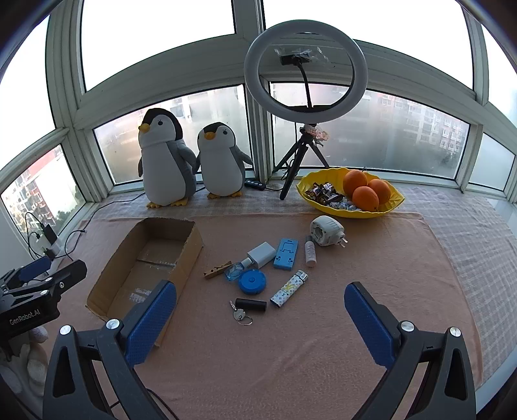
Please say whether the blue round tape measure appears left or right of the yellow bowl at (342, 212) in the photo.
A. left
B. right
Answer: A
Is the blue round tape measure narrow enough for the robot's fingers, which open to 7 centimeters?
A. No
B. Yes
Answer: B
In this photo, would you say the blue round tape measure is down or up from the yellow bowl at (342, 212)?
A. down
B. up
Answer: A
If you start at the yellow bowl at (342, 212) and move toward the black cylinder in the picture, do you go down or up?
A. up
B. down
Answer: B
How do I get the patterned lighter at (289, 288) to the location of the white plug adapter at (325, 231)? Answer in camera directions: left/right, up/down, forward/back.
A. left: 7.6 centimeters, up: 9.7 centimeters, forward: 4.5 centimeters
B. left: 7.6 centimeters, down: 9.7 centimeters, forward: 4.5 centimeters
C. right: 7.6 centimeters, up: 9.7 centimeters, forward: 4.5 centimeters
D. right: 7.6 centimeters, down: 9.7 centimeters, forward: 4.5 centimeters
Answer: C
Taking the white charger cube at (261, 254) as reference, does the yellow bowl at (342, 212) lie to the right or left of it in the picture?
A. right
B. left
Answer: A
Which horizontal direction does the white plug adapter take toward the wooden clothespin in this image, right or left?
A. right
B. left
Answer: B
